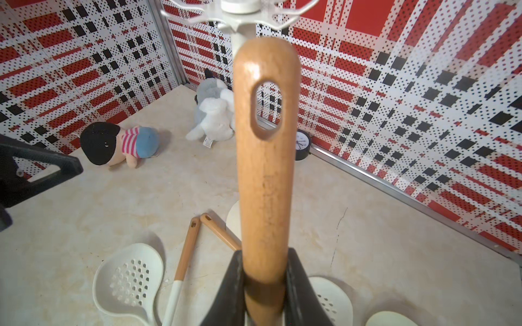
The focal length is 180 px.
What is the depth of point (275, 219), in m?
0.073
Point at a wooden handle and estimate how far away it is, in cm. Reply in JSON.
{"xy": [267, 59], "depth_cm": 5.6}
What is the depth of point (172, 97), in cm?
71.9
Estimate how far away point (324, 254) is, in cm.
40.9
